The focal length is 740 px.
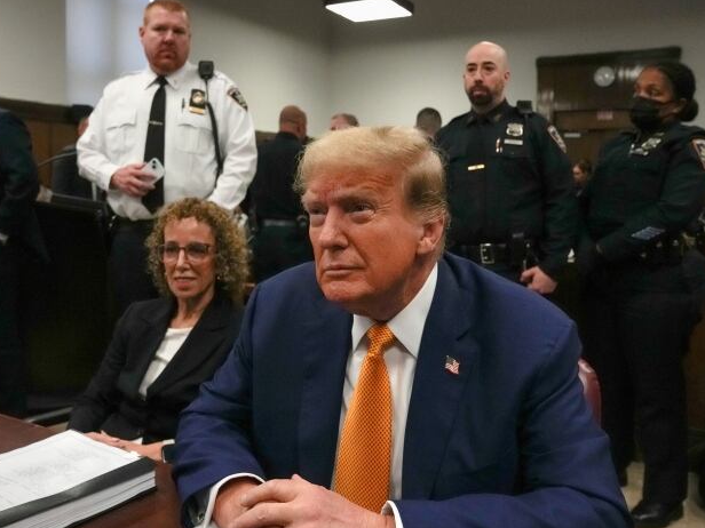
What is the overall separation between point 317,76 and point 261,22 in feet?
5.17

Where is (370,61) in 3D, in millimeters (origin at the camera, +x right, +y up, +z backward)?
(266, 3053, -11143)

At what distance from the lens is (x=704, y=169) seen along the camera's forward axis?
2591mm

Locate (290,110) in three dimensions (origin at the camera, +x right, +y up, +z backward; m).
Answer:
(-0.42, 1.03, -4.96)

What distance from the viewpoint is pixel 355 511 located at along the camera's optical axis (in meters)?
0.96

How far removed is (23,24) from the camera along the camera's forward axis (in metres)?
6.39

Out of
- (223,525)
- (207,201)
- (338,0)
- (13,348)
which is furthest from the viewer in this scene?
(338,0)

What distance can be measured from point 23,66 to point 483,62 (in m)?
5.06

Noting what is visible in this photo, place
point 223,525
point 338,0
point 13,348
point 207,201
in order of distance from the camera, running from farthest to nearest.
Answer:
point 338,0 → point 13,348 → point 207,201 → point 223,525

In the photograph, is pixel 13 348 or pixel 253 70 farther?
pixel 253 70

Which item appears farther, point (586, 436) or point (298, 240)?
point (298, 240)

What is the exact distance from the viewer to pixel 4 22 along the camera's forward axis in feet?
20.4

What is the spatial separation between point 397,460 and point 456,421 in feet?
0.38

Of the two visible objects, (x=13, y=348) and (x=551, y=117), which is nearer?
(x=13, y=348)

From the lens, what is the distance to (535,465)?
108cm

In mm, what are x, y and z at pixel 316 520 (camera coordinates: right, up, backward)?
(-45, -321, -926)

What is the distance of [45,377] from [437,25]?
8.52 metres

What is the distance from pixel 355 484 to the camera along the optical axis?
1.13 metres

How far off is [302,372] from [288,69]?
31.6 feet

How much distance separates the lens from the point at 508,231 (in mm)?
2805

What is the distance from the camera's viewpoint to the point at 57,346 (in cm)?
352

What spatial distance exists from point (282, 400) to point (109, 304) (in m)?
2.46

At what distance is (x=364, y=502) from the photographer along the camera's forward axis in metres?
1.13
